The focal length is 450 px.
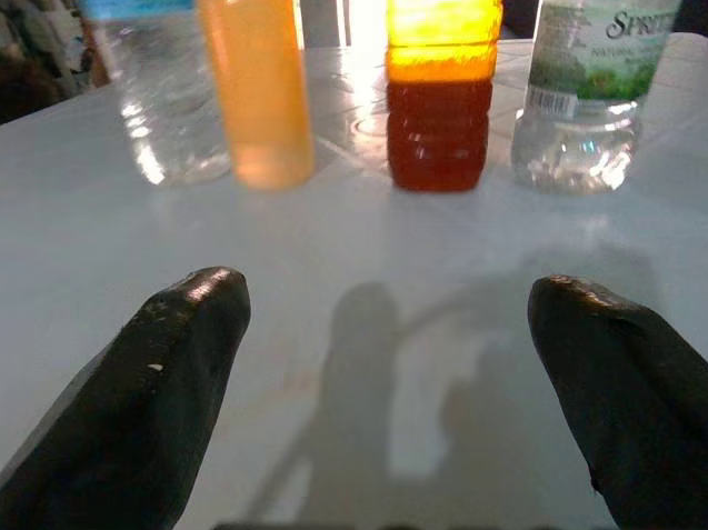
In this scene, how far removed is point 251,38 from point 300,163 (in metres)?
0.077

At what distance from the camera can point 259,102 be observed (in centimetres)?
24.9

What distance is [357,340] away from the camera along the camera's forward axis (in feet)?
0.550

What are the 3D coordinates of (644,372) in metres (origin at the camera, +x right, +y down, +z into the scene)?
(0.042, 0.015, 0.064)

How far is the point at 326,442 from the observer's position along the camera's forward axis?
0.133m

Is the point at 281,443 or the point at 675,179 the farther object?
the point at 675,179

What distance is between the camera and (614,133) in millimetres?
221

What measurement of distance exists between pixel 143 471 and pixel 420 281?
0.478 feet

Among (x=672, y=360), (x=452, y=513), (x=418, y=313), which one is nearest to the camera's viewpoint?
(x=672, y=360)

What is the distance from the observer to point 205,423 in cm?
7.8

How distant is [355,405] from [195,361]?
0.262 ft

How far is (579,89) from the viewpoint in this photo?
8.34 inches

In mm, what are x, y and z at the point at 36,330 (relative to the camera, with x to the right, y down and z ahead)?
(-135, 28, 192)

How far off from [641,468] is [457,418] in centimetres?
7.3

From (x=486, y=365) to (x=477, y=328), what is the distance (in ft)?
0.061

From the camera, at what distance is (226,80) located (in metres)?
0.238

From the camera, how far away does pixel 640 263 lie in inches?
7.51

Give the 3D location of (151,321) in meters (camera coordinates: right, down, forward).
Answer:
(-0.032, 0.009, 0.072)

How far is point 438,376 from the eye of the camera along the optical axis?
0.150m

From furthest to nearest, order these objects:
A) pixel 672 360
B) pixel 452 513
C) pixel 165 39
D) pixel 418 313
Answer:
pixel 165 39
pixel 418 313
pixel 452 513
pixel 672 360

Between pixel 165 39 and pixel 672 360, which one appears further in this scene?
pixel 165 39

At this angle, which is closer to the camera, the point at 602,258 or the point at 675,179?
the point at 602,258

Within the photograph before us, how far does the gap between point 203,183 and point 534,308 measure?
0.813 feet
